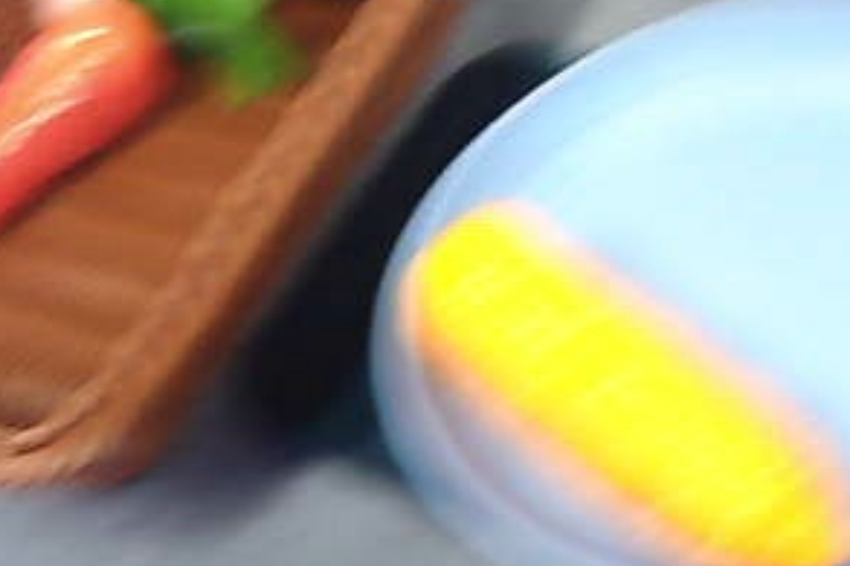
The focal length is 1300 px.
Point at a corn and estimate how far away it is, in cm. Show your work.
Location: (668, 431)
Endpoints: (424, 248), (841, 561)
Size in the image = √((841 − 424)² + (561 − 248)²) = 521 px
Actual size ≈ 13.2 cm
Depth = focal length × actual size / size in the image = 1300 × 13.2 / 521 = 32.9 cm
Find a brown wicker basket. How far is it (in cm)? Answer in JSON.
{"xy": [42, 364], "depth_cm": 41.2}
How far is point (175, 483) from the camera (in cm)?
38.9
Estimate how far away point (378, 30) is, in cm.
38.5
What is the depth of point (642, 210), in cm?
39.1
